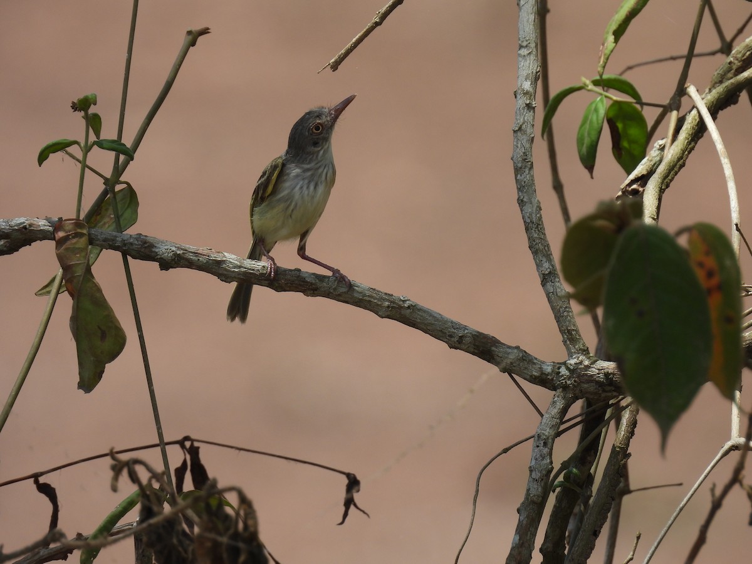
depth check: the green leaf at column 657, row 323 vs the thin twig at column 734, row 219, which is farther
the thin twig

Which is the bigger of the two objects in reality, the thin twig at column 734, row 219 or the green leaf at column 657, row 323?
the thin twig

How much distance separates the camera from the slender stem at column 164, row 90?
about 51.1 cm

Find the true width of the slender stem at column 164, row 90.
about 0.4 cm

